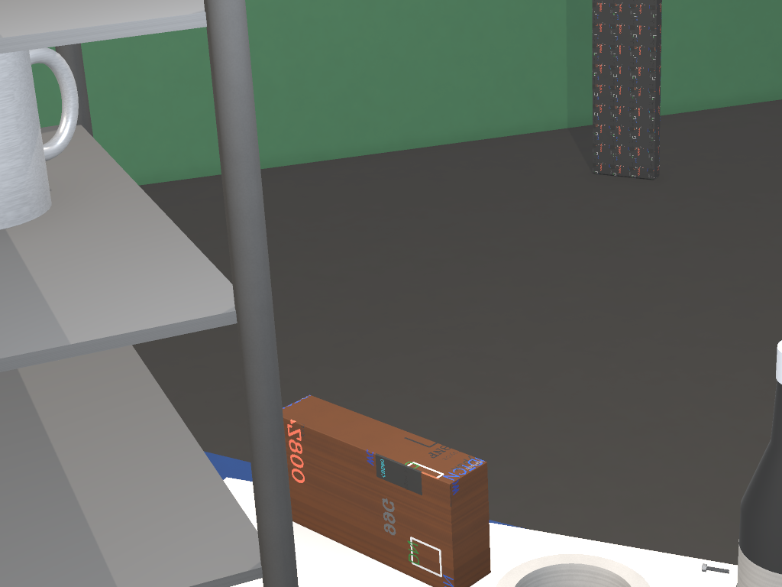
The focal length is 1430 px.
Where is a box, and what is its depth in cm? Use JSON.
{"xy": [388, 493], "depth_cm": 94.9}
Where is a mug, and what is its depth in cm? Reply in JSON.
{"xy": [25, 134], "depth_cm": 79.5}
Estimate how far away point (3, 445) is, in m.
0.85
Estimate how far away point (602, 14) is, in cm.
381.0
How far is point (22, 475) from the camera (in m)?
0.82
